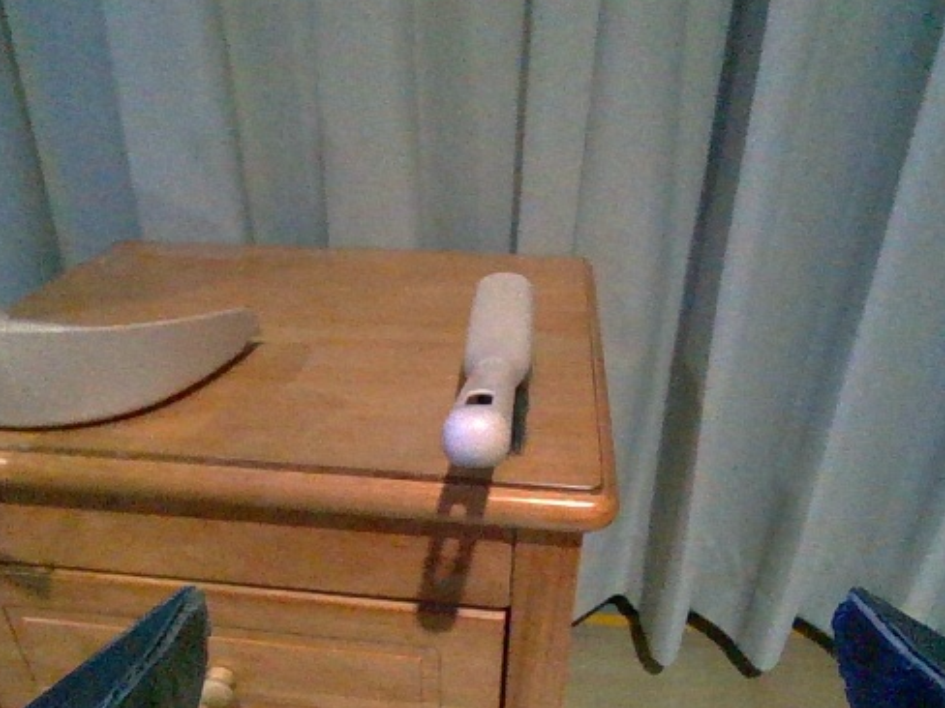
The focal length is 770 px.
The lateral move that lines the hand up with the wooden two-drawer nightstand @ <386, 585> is 4.8 cm left.
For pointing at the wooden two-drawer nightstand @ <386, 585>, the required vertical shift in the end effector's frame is down.
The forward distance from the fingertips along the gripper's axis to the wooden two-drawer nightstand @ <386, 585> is 27.6 cm.
